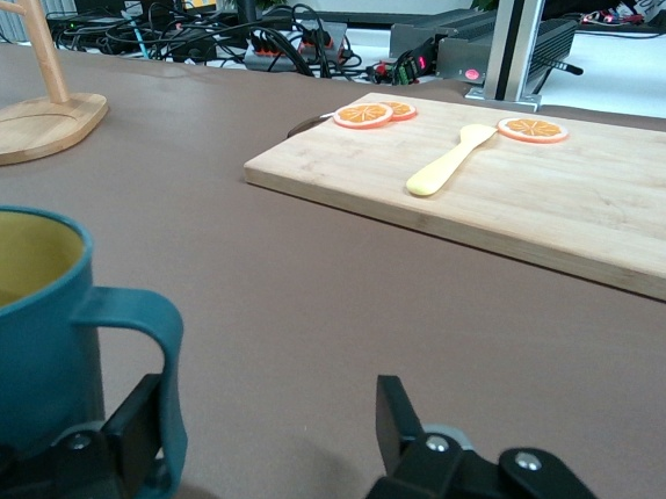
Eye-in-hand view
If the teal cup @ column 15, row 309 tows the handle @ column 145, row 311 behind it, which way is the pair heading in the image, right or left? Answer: Left
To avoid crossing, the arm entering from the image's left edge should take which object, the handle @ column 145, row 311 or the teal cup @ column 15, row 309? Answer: The teal cup
